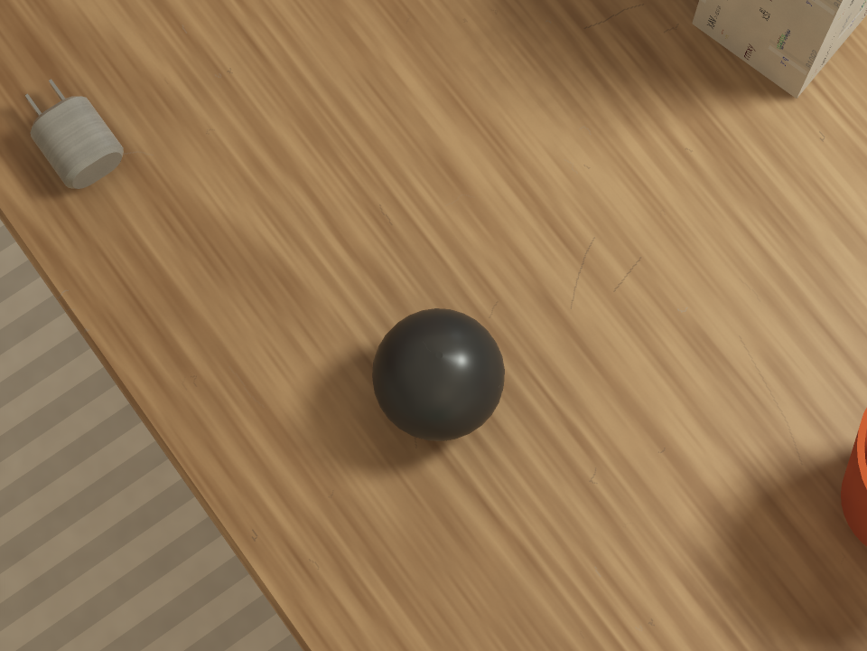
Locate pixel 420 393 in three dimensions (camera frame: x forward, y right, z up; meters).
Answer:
(0.740, -0.005, -0.028)

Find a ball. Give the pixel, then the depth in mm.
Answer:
(438, 374), 738 mm

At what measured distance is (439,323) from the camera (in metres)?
0.748

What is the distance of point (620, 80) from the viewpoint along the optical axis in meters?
0.842

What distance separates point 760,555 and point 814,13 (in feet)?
0.769

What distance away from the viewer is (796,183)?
0.826m

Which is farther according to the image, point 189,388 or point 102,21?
point 102,21

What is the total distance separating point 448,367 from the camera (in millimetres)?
738

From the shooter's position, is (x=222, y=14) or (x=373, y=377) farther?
(x=222, y=14)

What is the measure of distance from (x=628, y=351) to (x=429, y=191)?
0.385 ft

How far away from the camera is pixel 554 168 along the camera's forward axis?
0.827 meters

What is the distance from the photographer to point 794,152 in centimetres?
83.1

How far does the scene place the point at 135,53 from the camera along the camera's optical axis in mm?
844

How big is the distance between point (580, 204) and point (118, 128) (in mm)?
217

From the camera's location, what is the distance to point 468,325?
29.61 inches

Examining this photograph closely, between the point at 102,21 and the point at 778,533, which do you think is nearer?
the point at 778,533

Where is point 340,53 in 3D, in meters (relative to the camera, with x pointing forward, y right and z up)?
(0.845, -0.044, 0.128)

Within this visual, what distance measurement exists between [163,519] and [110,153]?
90.7cm
